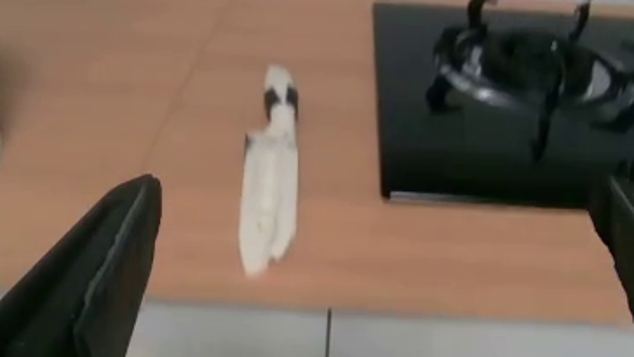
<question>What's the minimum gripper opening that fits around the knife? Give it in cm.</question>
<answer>3.9 centimetres</answer>
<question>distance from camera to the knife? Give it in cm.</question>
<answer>38.6 centimetres</answer>
